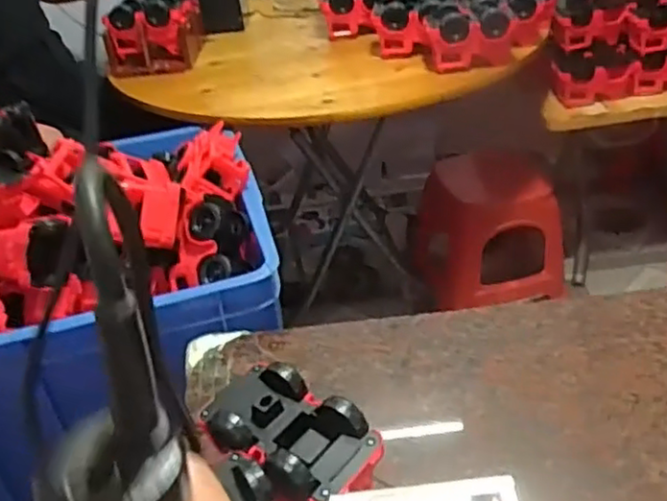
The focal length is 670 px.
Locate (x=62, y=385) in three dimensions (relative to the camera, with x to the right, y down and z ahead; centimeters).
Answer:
(-28.3, 14.0, 71.4)

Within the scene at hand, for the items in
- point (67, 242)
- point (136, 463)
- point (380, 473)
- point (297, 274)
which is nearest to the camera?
point (136, 463)

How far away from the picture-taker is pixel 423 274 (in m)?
1.893

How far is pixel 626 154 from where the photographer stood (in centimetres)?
198.5

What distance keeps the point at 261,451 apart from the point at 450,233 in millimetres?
1207

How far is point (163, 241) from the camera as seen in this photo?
0.812 m

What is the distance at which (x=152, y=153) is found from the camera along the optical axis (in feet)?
3.537

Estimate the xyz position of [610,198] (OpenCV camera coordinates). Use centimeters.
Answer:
(86.1, -16.4, 205.8)

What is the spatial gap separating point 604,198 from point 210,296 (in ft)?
5.315

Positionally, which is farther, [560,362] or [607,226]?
[607,226]

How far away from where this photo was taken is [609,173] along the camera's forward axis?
80.08 inches

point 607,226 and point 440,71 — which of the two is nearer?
point 440,71

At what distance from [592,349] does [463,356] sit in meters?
0.138

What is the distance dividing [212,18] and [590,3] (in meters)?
0.870

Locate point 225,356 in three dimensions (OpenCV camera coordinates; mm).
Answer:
(-125, 122, 785)

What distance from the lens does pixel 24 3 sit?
1.335 m

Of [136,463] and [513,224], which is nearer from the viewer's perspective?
[136,463]

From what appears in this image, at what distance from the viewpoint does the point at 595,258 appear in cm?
208.9

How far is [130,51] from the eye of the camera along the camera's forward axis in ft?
4.432

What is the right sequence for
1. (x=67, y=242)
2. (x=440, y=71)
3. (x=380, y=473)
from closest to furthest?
1. (x=380, y=473)
2. (x=67, y=242)
3. (x=440, y=71)

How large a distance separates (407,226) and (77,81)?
1.050 metres

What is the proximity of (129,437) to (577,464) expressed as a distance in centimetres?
54.2

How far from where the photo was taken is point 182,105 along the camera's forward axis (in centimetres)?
119.5
